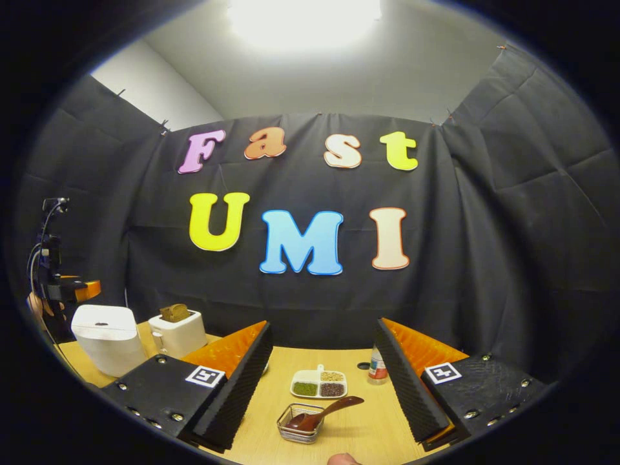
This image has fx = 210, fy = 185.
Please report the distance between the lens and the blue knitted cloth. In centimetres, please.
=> Not visible.
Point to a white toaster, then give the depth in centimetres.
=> column 177, row 330, 49.3 centimeters
